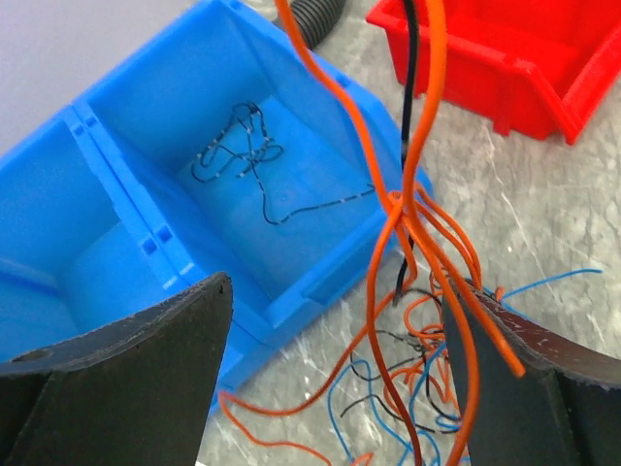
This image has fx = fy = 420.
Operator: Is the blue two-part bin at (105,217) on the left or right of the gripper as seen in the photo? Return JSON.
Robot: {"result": "left"}
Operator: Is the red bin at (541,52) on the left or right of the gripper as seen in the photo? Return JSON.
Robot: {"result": "right"}
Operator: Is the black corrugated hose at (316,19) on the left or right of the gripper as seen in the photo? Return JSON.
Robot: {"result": "left"}
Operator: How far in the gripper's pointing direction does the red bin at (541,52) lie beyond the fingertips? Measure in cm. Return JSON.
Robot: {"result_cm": 27.5}
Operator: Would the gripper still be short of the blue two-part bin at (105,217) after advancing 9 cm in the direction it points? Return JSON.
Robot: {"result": true}
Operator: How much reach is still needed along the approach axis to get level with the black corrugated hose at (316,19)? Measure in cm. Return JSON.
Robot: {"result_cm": 35.4}
